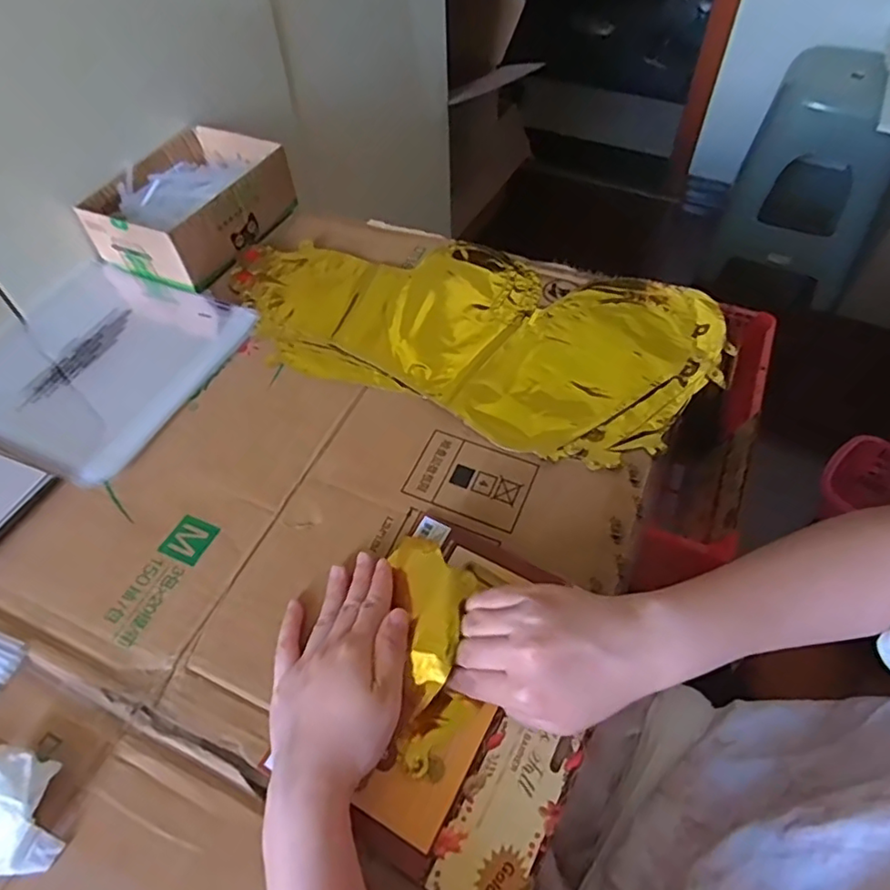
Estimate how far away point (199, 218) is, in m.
0.62
